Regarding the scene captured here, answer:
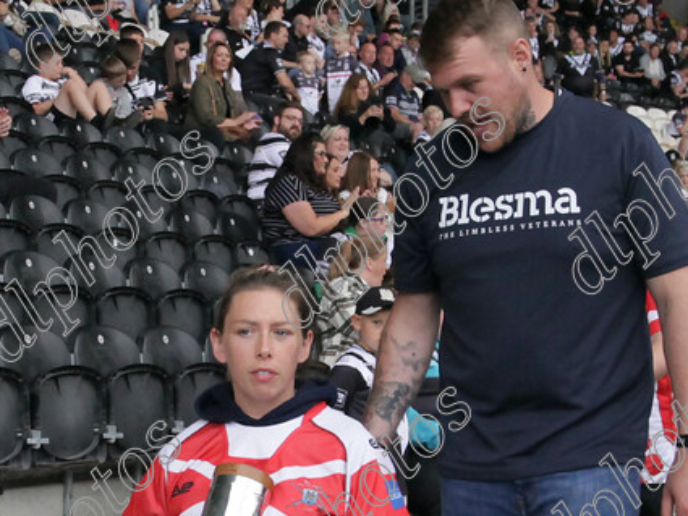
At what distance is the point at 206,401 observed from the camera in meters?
2.64

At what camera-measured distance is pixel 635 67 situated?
20.1 meters

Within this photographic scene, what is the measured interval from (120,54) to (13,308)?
14.0 feet

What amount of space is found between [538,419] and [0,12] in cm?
823

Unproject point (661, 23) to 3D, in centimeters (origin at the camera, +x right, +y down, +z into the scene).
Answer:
(573, -423, 2395)

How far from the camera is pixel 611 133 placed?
2482 mm

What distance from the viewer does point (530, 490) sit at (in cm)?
240

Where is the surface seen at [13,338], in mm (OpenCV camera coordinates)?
(-1467, 360, 5825)

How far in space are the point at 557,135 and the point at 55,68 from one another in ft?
24.3

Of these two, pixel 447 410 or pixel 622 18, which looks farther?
pixel 622 18

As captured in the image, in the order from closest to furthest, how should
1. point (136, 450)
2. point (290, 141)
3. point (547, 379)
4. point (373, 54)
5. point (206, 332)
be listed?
1. point (547, 379)
2. point (136, 450)
3. point (206, 332)
4. point (290, 141)
5. point (373, 54)

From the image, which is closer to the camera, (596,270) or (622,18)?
(596,270)

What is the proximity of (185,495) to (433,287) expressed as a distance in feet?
2.17

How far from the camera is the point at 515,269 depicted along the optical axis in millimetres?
2445

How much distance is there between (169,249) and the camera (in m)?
7.90

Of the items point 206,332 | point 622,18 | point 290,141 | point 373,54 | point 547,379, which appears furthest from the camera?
point 622,18

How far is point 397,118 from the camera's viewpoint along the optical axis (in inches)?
482

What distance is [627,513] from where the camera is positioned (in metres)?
2.37

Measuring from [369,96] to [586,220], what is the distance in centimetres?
1012

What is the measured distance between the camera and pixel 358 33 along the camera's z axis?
47.0ft

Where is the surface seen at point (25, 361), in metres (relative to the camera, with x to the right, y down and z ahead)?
(-1.40, 0.45, 5.74)

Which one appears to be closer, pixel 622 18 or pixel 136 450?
pixel 136 450

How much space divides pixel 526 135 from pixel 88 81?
26.6 feet
